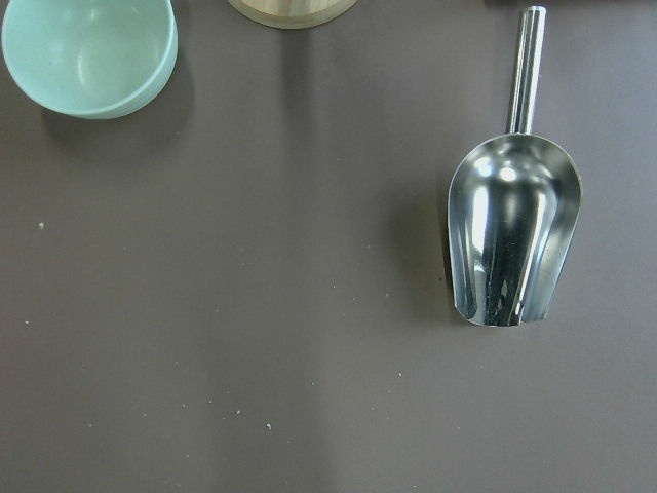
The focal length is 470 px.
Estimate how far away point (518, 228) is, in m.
0.368
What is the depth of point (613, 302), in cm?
38.1
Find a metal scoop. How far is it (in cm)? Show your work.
Position in the image: (516, 187)
Edge pixels: (459, 166), (574, 166)
Apparent size = 574 - 459 = 115 px
Real size ≈ 8.2 cm
Depth = focal length * real size / apparent size = 470 * 8.2 / 115 = 33.5 cm
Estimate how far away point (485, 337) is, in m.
0.383
